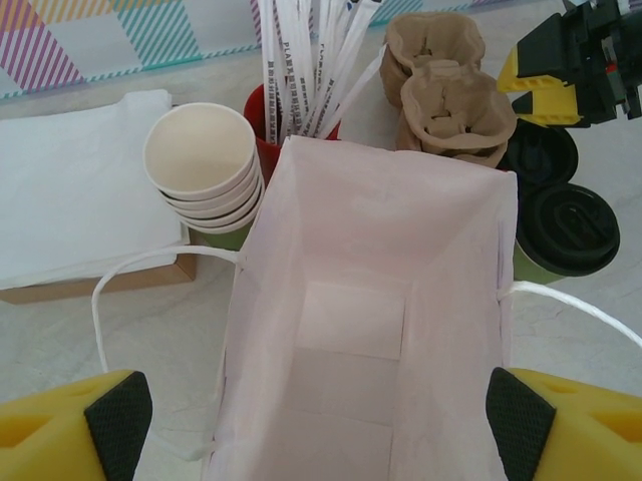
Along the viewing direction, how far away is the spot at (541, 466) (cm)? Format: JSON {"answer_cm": 7.3}
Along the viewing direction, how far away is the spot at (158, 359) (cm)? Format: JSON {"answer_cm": 41.3}
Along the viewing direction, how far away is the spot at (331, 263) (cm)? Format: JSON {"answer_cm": 37.7}
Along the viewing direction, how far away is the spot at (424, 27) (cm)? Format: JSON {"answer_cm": 46.9}
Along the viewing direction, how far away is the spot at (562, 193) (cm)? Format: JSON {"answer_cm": 34.5}
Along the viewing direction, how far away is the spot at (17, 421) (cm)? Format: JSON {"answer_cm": 6.9}
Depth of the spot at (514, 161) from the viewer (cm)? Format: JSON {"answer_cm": 44.7}
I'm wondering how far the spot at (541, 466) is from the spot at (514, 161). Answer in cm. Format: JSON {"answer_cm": 43.8}
